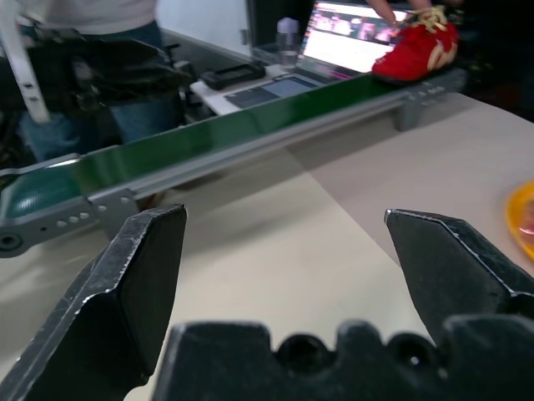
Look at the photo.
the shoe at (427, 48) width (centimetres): 8.3
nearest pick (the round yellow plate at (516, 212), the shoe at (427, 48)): round yellow plate
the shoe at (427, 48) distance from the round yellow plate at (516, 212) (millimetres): 277
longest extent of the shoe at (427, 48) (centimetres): 12.2
